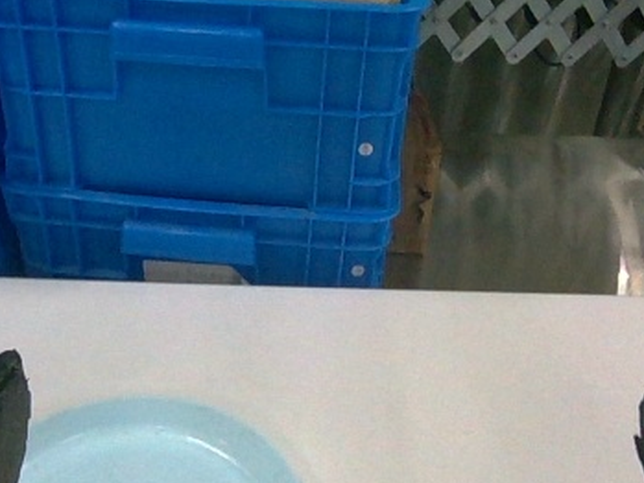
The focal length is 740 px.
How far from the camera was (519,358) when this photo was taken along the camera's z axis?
516mm

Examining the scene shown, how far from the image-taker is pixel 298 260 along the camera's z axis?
1.948ft

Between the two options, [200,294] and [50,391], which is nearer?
[50,391]

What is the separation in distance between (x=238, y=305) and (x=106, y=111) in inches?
6.77

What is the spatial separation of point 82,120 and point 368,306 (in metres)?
0.252

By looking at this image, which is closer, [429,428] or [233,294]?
[429,428]

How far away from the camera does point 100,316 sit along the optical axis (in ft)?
1.698

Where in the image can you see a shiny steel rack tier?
(589,220)

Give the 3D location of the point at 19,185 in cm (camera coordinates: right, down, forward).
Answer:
(-23.5, -4.4, 55.7)

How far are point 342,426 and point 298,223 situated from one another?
0.182 m

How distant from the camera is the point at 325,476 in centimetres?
41.1

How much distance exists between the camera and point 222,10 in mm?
487

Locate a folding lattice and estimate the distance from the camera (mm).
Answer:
(571,15), 1440 mm

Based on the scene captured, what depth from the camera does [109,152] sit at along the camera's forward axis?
0.545 meters

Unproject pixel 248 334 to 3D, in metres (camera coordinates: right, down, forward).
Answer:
(-0.052, 0.065, 0.515)

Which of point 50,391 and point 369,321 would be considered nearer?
point 50,391

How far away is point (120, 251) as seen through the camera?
0.588m

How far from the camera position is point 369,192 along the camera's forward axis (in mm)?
566

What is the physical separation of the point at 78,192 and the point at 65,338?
12.4 centimetres
